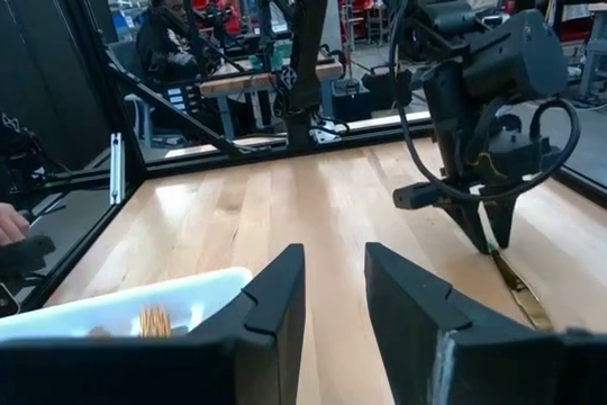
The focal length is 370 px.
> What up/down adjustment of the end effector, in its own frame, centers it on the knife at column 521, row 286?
149 mm down.
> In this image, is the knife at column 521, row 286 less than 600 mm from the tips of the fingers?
Yes.
